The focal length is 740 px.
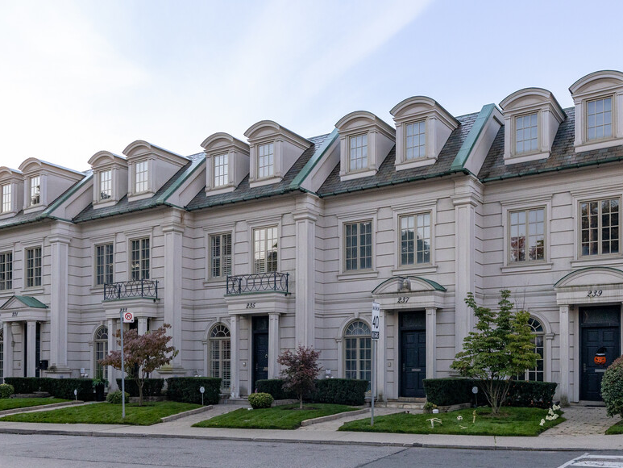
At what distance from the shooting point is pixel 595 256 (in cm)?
2268

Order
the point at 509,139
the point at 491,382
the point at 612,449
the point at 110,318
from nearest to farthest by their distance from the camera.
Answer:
the point at 612,449 < the point at 491,382 < the point at 509,139 < the point at 110,318

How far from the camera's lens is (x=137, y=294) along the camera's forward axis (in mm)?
29849

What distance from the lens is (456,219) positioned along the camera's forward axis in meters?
24.3

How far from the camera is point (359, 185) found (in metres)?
26.6

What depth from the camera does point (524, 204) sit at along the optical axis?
79.5 ft

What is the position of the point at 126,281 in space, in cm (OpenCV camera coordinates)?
(-782, 199, 3126)

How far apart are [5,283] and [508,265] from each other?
24082 mm

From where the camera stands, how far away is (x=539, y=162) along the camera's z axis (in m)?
24.0

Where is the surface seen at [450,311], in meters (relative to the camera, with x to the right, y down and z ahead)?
(4.52, 2.51, 24.29)

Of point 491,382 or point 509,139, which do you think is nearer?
point 491,382

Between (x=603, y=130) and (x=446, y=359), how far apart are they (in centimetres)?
873

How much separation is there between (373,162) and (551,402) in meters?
10.2

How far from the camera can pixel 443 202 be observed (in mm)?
24878

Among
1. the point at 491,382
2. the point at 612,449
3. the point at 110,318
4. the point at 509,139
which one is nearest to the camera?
the point at 612,449

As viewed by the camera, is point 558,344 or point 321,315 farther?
point 321,315

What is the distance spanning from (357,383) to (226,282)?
7487 millimetres

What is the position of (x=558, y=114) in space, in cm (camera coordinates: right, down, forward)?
(831, -402, 2504)

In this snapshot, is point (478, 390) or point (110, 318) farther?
point (110, 318)

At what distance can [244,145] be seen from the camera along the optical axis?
3056cm

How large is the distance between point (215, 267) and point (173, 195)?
334 centimetres

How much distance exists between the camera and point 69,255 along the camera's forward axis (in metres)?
33.0

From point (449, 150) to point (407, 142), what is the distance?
5.06 ft
